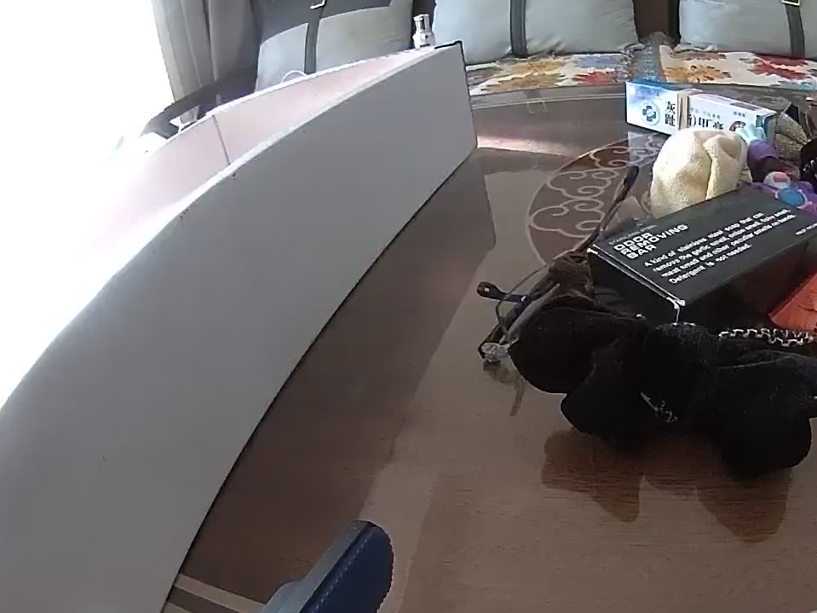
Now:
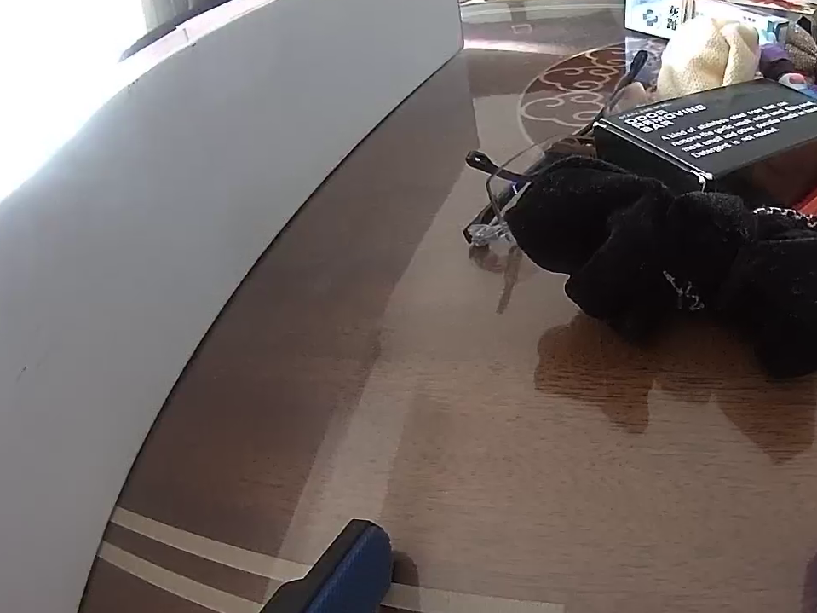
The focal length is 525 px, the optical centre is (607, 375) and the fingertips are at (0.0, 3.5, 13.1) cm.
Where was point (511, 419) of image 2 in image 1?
[517, 516]
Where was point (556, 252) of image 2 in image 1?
[552, 378]
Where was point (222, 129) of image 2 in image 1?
[263, 249]
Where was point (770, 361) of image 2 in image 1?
[734, 465]
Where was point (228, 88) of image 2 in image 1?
[267, 211]
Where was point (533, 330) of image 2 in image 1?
[541, 433]
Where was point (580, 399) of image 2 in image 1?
[577, 497]
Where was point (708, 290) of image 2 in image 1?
[678, 409]
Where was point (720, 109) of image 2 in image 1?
[701, 227]
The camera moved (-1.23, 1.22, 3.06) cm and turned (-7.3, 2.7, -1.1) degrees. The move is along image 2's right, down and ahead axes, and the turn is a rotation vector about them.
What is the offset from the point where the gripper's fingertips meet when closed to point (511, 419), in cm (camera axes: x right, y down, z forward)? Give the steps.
In image 1: (517, 516)
Lens distortion: too large to triangulate
Depth ≈ 13.8 cm
Right of the camera = (x - centre x) × depth / focal length = (511 - 607) × 13.8 / 525 = -2.5 cm
Down from the camera = (y - centre y) × depth / focal length = (419 - 375) × 13.8 / 525 = 1.2 cm
Offset = (right, down, depth) - fingertips = (-2.5, 1.2, 13.8) - (0.0, 3.5, 13.1) = (-2.5, -2.3, 0.7) cm
If I closed now, would that point be between the fingertips? no
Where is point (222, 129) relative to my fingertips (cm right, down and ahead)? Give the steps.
In image 1: (263, 249)
Lens distortion: too large to triangulate
Depth ≈ 14.5 cm
Right of the camera ≈ -14.8 cm
Down from the camera ≈ -9.5 cm
Offset = (right, down, depth) - fingertips = (-14.8, -9.5, 14.5) - (0.0, 3.5, 13.1) = (-14.8, -13.0, 1.4) cm
If I closed now, would that point be between the fingertips? no
